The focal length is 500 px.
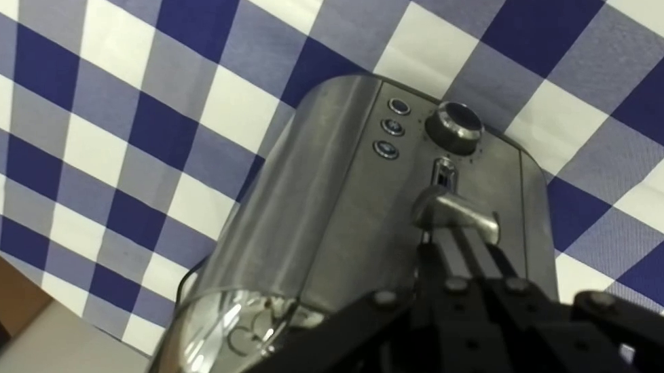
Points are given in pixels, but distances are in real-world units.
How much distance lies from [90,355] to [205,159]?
653 millimetres

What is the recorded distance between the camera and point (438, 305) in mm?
118

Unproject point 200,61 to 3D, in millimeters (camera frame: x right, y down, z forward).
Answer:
(-77, -74, 302)

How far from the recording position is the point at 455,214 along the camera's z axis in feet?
0.586

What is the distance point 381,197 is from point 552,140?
0.132 m

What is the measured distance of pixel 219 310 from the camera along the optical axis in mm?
165

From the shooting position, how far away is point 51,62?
328mm

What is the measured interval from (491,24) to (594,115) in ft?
0.245

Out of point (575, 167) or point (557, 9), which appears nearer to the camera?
point (557, 9)

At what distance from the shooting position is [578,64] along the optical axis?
250mm

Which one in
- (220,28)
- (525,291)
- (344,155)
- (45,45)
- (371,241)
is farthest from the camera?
(45,45)

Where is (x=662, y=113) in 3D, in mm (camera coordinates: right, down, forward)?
(172, -38, 252)

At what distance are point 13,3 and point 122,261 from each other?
0.199 metres

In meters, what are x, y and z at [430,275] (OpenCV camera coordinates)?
(0.029, 0.026, 0.145)

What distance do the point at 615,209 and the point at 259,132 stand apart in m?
0.220

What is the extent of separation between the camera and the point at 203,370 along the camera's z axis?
0.522 ft

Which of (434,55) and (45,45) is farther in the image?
(45,45)

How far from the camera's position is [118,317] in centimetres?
45.7

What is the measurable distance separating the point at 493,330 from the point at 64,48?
0.317 metres

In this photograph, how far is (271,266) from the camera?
6.55 inches

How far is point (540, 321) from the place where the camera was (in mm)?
109

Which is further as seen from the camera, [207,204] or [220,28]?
[207,204]

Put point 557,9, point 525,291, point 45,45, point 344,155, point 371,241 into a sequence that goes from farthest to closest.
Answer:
point 45,45
point 557,9
point 344,155
point 371,241
point 525,291
